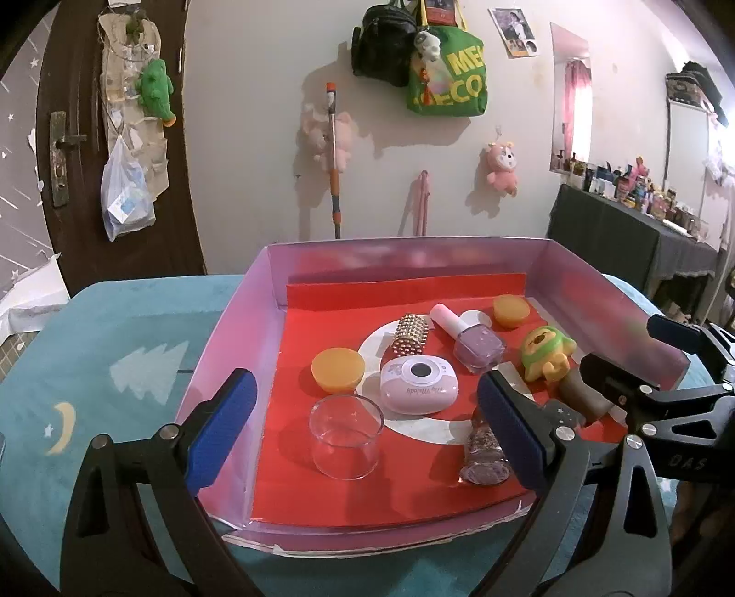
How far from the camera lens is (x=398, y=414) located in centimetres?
17.4

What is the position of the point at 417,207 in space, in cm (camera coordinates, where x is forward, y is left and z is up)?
(121.0, -23.2, 38.0)

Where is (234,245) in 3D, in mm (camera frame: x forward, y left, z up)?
(1244, 622, 225)

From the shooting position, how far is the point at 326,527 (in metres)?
0.10

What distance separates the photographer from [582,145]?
3.400 ft

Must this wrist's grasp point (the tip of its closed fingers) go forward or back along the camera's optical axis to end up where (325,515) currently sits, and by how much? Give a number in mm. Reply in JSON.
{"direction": "back", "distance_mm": 19}

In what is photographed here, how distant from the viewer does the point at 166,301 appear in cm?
29.1

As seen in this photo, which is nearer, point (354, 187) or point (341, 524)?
point (341, 524)

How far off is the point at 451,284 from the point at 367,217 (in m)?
1.00

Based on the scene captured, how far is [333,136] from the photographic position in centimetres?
92.4

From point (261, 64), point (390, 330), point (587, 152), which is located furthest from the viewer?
point (587, 152)

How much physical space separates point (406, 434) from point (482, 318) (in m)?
0.15

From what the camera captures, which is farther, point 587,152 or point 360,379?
point 587,152

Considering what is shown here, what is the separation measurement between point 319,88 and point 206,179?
2.078ft

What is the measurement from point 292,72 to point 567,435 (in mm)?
1279

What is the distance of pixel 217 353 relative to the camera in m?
0.14

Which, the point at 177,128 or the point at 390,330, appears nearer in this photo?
the point at 390,330

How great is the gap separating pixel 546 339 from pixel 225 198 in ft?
4.26

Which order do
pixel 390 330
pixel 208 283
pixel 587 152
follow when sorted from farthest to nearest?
pixel 587 152 > pixel 208 283 > pixel 390 330

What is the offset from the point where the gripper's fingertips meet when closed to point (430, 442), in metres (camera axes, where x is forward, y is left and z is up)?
(0.023, -0.040, -0.057)

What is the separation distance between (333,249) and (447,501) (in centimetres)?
21.9

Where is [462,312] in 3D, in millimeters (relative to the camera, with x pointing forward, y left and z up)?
(265, -95, -19)

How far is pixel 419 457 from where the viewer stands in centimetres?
14.5

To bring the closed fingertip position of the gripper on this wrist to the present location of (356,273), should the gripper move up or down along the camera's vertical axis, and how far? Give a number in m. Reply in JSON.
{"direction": "up", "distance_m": 0.053}

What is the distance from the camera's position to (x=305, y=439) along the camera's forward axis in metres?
0.15

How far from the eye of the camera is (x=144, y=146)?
25.36 inches

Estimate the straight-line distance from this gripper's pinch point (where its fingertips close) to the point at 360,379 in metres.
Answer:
0.06
